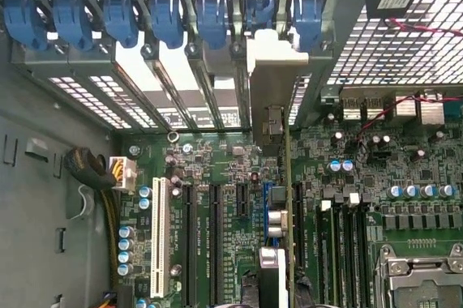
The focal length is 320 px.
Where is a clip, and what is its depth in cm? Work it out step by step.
Pixel: (166, 18)
Opposite edges: (152, 23), (181, 19)
Size in pixels = sqrt((181 - 152)^2 + (23 - 19)^2) = 29 px
Physical size: about 1.5 cm
Depth = focal length * physical size / size in pixels = 320 * 1.5 / 29 = 16.6 cm
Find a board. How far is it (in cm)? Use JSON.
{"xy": [390, 176], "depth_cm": 28.4}
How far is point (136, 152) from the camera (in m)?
0.29
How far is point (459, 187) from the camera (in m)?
0.28
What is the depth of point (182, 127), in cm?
27.8
